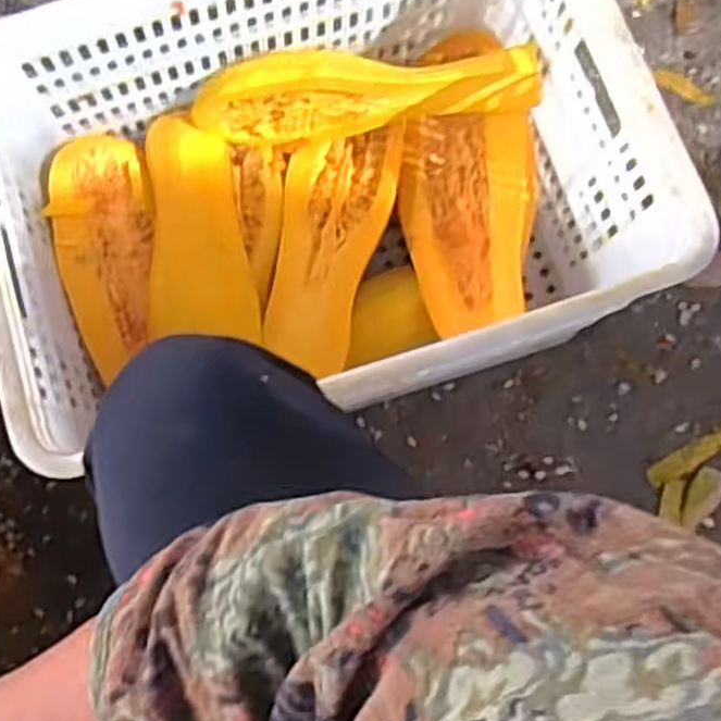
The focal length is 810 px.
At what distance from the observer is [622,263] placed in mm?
727

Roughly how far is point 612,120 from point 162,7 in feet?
1.238

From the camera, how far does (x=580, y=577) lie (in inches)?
9.35

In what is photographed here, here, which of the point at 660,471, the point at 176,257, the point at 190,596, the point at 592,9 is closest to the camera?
the point at 190,596

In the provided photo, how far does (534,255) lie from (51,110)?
19.95 inches

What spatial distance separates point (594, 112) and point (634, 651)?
56.6 cm

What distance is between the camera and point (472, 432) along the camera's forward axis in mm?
860

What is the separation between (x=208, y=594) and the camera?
312mm

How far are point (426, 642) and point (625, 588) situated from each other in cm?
5.8

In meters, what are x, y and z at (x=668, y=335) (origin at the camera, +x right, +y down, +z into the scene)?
(0.320, -0.030, 0.885)

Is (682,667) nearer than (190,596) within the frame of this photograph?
Yes

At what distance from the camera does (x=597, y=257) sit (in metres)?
0.775

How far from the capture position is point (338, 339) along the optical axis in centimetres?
77.7

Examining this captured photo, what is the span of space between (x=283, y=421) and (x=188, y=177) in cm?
42.2

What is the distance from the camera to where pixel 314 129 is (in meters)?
0.795

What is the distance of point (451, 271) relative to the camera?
809 mm

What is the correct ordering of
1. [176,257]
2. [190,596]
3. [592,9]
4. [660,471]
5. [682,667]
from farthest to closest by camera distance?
[660,471] → [176,257] → [592,9] → [190,596] → [682,667]

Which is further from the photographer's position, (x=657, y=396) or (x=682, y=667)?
(x=657, y=396)

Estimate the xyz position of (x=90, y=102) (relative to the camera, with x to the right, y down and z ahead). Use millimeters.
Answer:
(-251, -240, 720)

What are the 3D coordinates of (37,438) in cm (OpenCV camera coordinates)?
(-22.6, 5.4, 55.8)

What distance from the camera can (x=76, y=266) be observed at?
30.02 inches

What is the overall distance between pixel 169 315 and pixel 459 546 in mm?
547

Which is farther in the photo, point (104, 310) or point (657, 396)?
point (657, 396)
